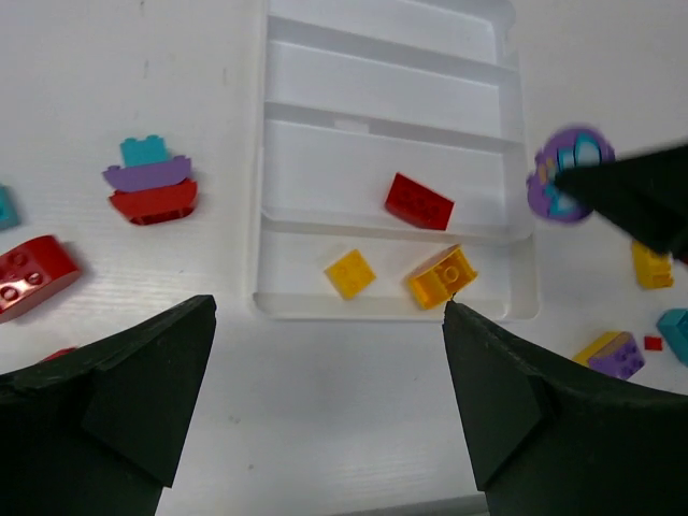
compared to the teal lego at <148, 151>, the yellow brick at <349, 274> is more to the right in this shot.
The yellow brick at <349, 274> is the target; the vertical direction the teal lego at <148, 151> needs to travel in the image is down.
